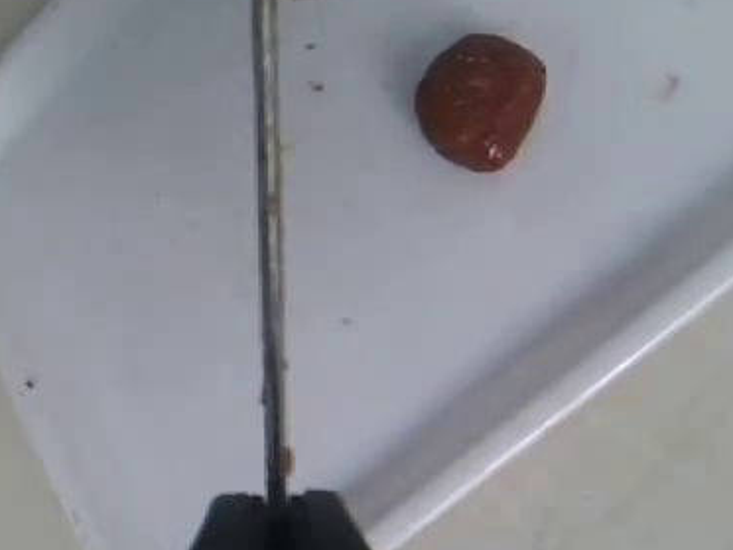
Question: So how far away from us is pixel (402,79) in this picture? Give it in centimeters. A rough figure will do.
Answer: 24

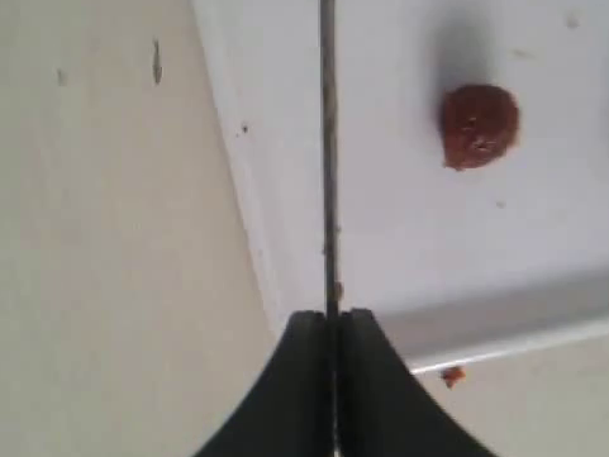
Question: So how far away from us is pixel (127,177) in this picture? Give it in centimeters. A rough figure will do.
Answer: 22

